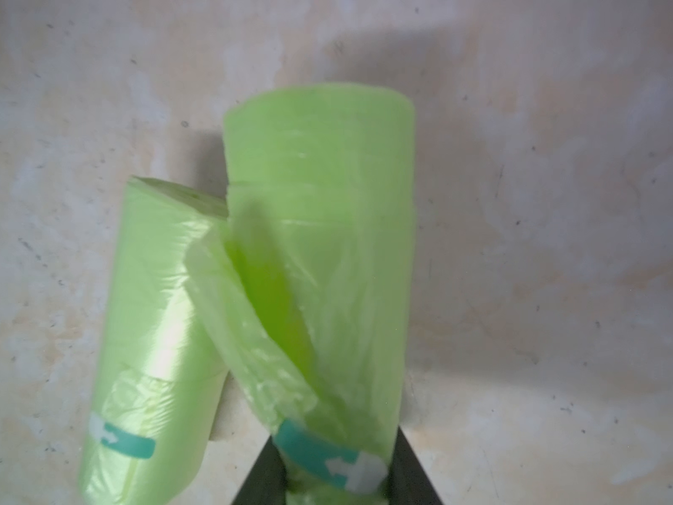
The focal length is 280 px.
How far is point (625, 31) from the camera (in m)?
0.091
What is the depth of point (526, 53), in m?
0.097
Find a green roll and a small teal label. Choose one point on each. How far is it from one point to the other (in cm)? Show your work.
Green roll: pixel (160, 369), depth: about 10.3 cm
Small teal label: pixel (130, 444), depth: about 11.0 cm
Gap across the image: about 3.4 cm
Depth gap = 11.0 - 10.3 = 0.7 cm
Straight-line distance = sqrt(gap across the image^2 + depth gap^2) = sqrt(3.4^2 + 0.7^2) = 3.5 cm
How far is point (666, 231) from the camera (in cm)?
9.9
